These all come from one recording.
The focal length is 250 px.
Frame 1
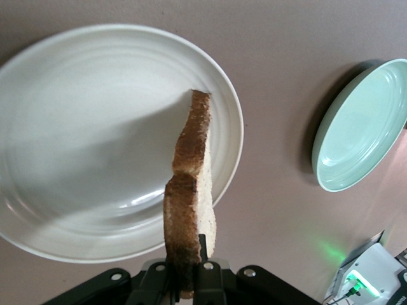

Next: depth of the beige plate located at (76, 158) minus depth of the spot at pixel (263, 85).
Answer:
-7.4 cm
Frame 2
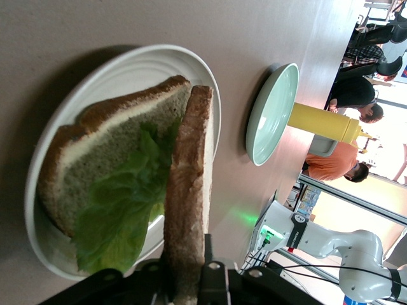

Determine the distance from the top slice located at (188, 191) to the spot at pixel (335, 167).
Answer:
263.2 cm
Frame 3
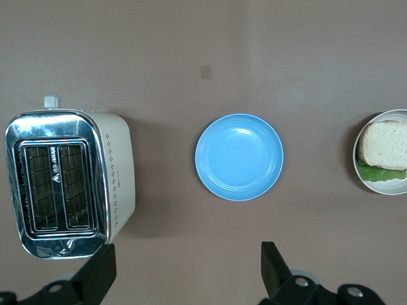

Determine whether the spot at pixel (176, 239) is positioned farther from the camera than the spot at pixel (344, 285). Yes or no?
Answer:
Yes
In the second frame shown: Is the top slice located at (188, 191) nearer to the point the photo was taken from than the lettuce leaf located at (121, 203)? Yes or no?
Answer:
Yes
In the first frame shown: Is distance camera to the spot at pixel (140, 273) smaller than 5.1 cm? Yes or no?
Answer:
No
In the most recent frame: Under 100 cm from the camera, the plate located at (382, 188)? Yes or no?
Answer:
Yes
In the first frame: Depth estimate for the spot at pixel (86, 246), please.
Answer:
21.4 cm
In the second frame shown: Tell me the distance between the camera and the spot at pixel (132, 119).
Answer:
17.8 cm
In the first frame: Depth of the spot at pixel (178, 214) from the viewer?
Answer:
11.6 cm
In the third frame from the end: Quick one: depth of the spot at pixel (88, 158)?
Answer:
17.9 cm
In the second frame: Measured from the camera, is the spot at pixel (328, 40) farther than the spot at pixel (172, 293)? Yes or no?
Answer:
Yes
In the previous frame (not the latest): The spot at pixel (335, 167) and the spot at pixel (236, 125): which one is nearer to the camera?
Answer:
The spot at pixel (236, 125)
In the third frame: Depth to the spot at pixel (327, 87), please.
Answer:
55.9 cm
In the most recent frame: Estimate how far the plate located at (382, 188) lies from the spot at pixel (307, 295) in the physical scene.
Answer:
60.8 cm
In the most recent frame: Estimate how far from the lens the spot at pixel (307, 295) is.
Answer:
9.6 cm
